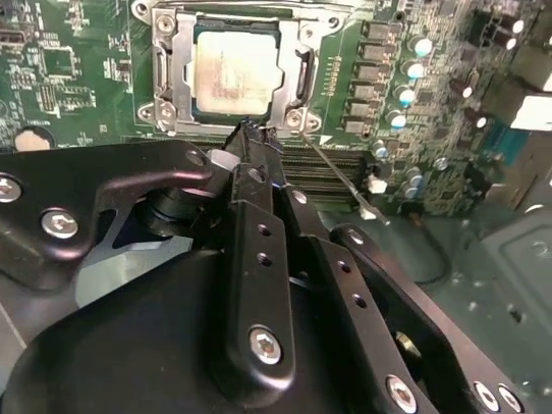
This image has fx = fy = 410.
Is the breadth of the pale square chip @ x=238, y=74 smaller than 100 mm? yep
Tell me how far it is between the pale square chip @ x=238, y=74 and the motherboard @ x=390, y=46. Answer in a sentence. A string stretched from the pale square chip @ x=238, y=74 to the motherboard @ x=390, y=46 would measure 78 mm.
